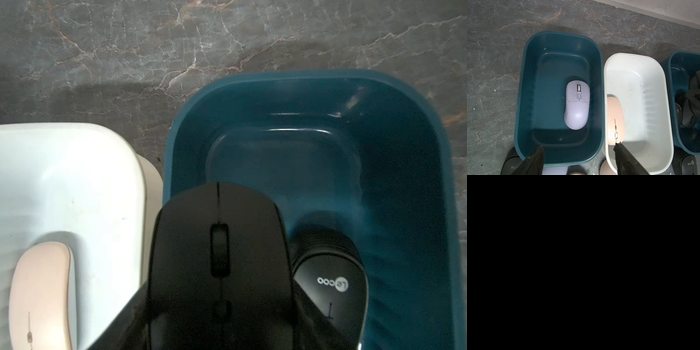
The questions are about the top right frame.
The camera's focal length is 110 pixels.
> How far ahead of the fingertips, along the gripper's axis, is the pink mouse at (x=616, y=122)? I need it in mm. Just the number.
139
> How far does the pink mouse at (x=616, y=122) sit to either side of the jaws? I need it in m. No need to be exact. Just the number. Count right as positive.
0.09
